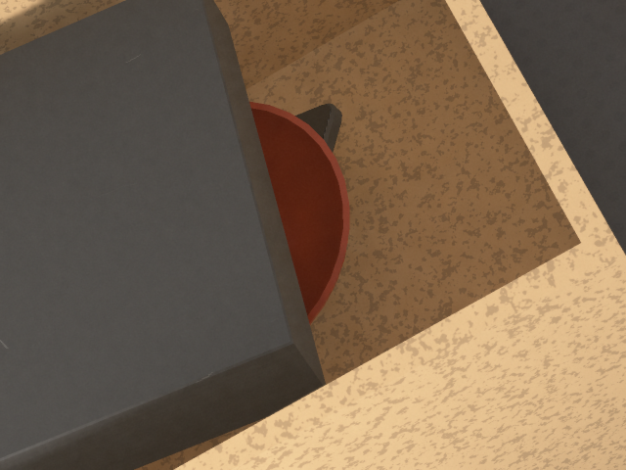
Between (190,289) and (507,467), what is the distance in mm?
154

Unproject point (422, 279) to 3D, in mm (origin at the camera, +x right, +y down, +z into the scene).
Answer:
(53, 22, 953)

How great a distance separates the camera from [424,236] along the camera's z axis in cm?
96.1

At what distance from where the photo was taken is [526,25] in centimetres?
99.0

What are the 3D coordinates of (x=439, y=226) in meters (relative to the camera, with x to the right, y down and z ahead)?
(0.063, -0.004, 0.960)

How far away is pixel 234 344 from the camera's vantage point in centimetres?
75.5

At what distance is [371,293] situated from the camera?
959 mm

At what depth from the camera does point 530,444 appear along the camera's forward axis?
0.799 meters

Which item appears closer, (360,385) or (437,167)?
(360,385)

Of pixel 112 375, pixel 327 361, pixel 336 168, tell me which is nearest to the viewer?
pixel 112 375

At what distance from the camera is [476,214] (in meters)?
0.956

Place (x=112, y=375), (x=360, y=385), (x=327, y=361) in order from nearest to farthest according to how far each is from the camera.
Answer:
1. (x=360, y=385)
2. (x=112, y=375)
3. (x=327, y=361)

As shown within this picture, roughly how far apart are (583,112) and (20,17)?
0.279 m

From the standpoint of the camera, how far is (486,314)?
695 mm

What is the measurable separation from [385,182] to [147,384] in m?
0.258

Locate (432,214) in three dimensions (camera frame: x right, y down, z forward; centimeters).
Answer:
(5.9, -1.0, 96.4)

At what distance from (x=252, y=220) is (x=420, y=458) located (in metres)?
0.117

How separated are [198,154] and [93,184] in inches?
1.90

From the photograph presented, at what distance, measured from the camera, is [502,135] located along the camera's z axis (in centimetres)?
96.8

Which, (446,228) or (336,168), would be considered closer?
(336,168)

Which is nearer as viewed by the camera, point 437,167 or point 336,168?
point 336,168

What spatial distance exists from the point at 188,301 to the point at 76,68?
0.149 m

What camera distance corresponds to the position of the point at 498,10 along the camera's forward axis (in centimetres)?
99.9
